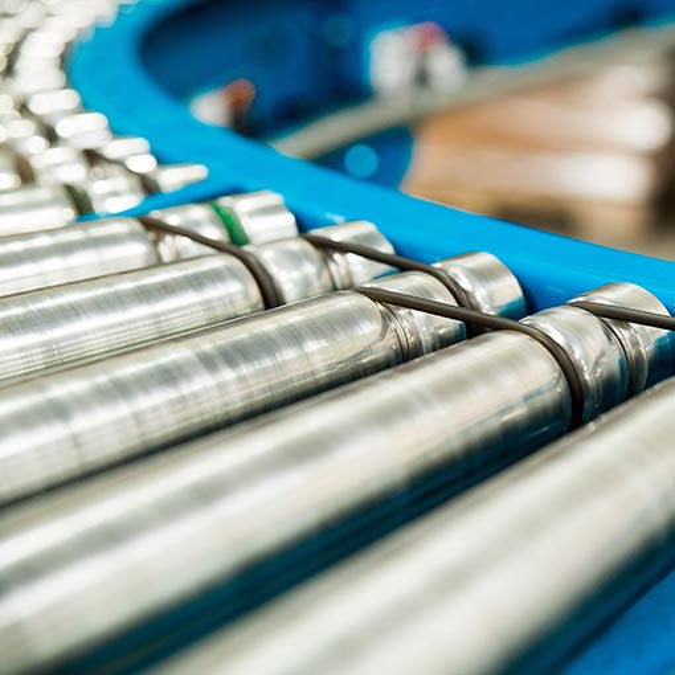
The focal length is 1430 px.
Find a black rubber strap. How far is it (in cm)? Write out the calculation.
Pixel: (493, 324)
Edges: (358, 287), (583, 385)
Size in pixels = √((583 − 358)² + (385 − 287)²) = 245 px
Real size ≈ 10.5 cm
Distance = focal length × real size ÷ size in pixels = 1430 × 10.5 ÷ 245 = 61.3 cm
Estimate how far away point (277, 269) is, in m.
0.690
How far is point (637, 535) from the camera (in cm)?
51.8
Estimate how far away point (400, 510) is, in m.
0.540
